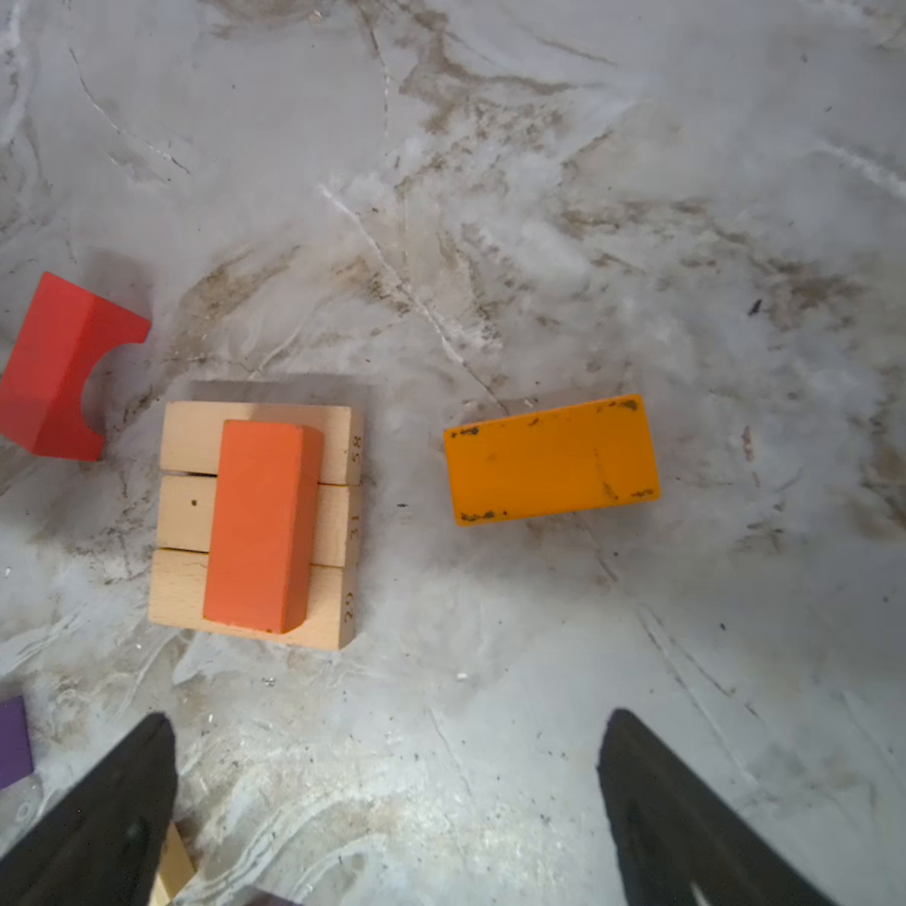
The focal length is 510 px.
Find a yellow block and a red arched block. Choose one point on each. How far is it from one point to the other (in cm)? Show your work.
Yellow block: at (574, 457), depth ≈ 14.6 cm
Red arched block: at (75, 325), depth ≈ 18.6 cm
Gap across the image ≈ 17.4 cm
Depth gap = 18.6 - 14.6 = 4.0 cm
Distance = √(gap across the image² + depth gap²) = √(17.4² + 4.0²) = 17.9 cm
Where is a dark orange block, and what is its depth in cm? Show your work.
Pixel: (261, 542)
Edge pixels: (212, 521), (314, 531)
Apparent span = √((314 - 212)² + (531 - 521)²) = 102 px
Real span ≈ 3.2 cm
Depth = focal length × real span / apparent span = 510 × 3.2 / 102 = 16.0 cm
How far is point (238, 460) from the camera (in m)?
0.16
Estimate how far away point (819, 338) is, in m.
0.14
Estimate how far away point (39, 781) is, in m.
0.21
